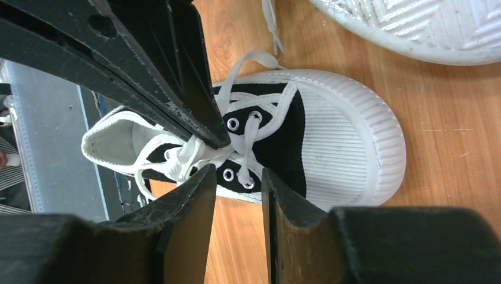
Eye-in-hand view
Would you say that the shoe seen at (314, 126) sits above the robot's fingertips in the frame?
Yes.
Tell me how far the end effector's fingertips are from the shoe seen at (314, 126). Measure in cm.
5 cm.
